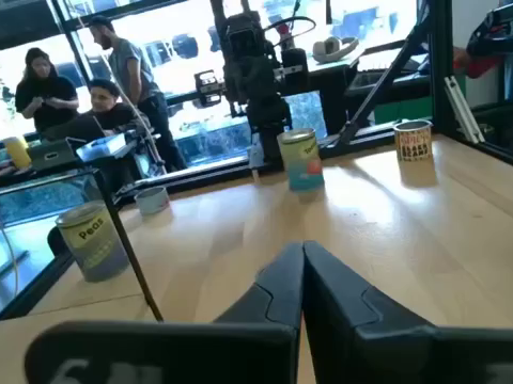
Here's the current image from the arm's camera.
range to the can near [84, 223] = 45.7 cm
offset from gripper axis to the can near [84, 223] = Left: 25.3 cm, down: 13.5 cm
